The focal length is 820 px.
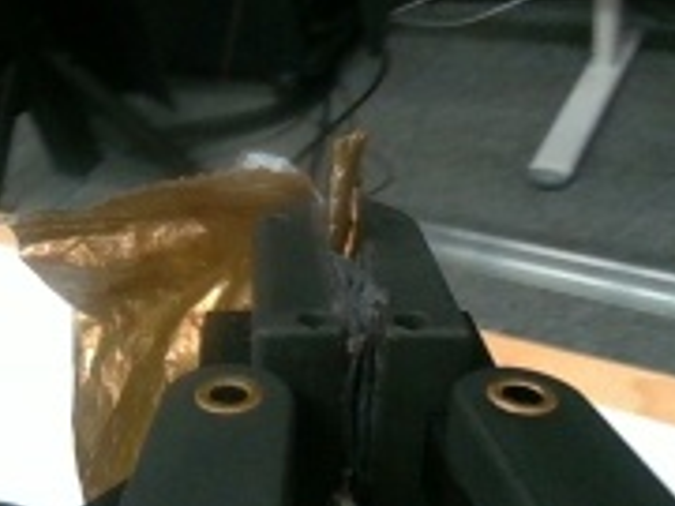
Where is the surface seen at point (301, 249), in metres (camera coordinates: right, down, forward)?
(-0.005, -0.001, 0.102)

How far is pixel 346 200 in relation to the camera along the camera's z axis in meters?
0.12

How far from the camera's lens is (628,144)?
1518mm

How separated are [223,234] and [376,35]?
1.71m

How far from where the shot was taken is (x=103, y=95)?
1578 mm

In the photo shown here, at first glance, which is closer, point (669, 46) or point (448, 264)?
point (448, 264)

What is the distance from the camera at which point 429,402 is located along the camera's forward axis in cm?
8.3

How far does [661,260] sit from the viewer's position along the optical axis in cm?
130.1

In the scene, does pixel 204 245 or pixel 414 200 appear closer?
pixel 204 245

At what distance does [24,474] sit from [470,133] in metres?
1.34

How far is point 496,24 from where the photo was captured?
6.227 ft

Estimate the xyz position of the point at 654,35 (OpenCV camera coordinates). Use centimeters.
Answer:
(64.9, -45.3, 175.7)

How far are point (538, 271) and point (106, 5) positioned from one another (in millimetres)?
936

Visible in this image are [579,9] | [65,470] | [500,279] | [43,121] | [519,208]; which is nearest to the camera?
[65,470]

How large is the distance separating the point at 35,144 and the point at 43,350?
4.852ft

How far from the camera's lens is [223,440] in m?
0.07

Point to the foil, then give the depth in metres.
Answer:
[155, 290], 0.144 metres

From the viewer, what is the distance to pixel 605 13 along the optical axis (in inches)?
62.65
